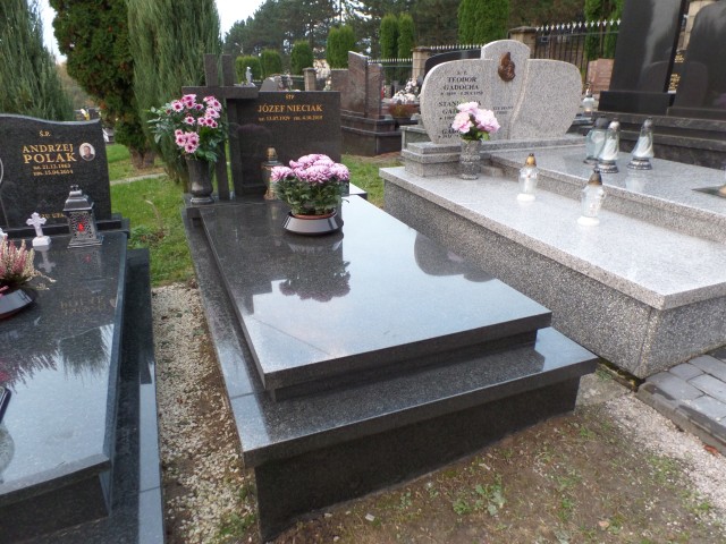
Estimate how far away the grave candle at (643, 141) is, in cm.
246.2
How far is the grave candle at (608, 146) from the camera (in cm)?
314.7
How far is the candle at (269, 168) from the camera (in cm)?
281.6
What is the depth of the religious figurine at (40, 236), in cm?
248.7
